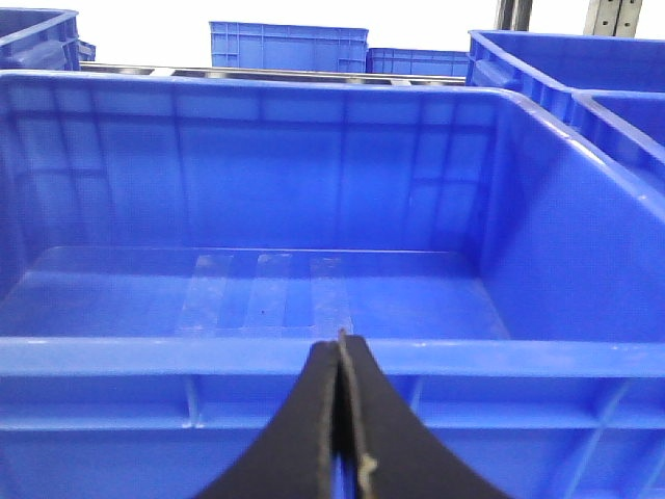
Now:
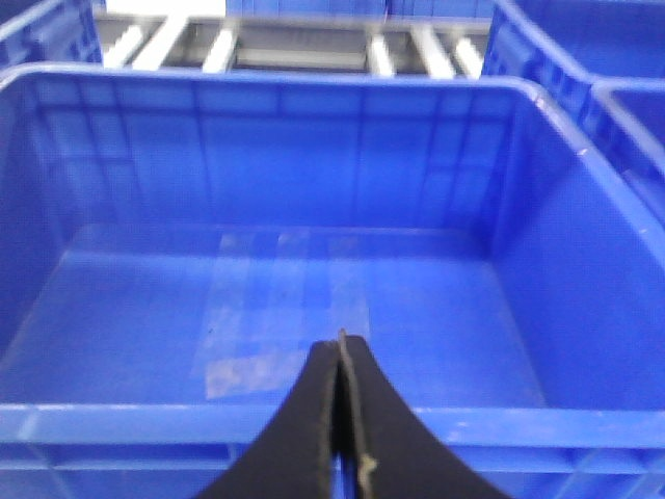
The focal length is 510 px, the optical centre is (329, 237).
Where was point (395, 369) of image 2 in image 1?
hidden
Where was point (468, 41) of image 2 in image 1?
hidden
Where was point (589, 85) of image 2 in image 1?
[570, 93]
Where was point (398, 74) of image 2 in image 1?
hidden
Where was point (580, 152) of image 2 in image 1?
[567, 139]
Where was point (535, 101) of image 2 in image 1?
[518, 103]
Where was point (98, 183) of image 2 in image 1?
[68, 198]
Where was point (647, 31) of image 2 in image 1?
[619, 73]
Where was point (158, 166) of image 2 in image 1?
[133, 179]
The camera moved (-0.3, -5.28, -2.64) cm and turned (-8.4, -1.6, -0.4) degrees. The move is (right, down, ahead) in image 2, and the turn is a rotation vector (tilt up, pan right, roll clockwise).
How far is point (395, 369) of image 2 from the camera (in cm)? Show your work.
Match in image 1: hidden, so can't triangulate
Estimated depth ≈ 39.6 cm
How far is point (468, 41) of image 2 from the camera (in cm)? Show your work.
Match in image 1: hidden, so can't triangulate
Estimated depth ≈ 106.4 cm
